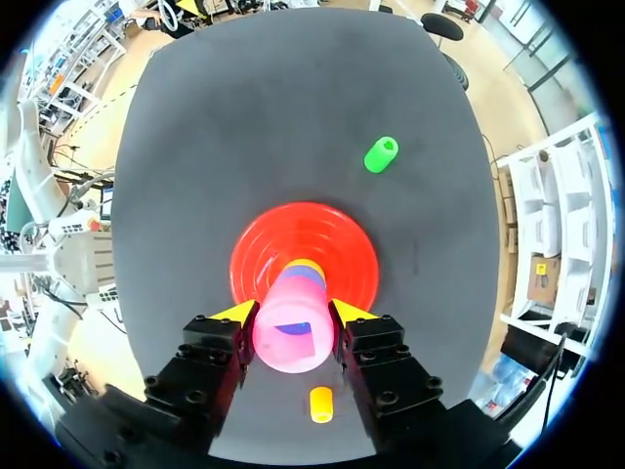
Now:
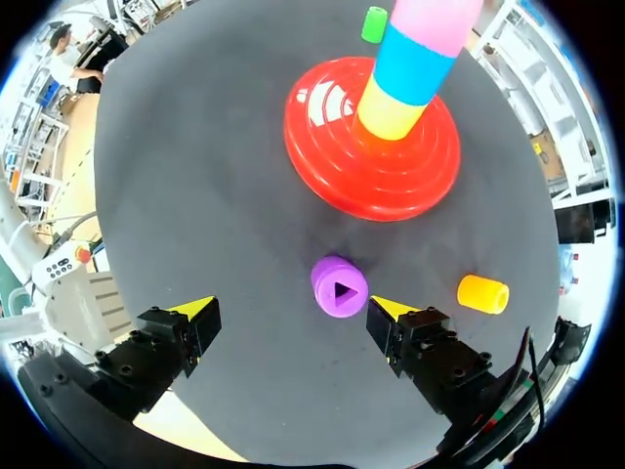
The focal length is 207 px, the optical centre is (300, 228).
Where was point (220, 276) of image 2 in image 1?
[179, 312]
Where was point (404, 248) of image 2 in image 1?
hidden
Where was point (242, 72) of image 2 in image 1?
[234, 169]
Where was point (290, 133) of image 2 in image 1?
[233, 268]
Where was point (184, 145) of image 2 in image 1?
[177, 217]
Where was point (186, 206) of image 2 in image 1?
[169, 264]
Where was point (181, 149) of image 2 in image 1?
[174, 220]
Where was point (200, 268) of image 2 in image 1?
[170, 302]
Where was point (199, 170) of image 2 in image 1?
[182, 246]
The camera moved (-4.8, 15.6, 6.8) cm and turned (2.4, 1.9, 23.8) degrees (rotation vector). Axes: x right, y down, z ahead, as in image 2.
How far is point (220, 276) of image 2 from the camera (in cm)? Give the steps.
In image 1: (179, 312)
Lens distortion: too large to triangulate
Estimated depth ≈ 16.9 cm
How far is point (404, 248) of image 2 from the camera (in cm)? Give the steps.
In image 1: hidden, so can't triangulate
Estimated depth ≈ 16.0 cm
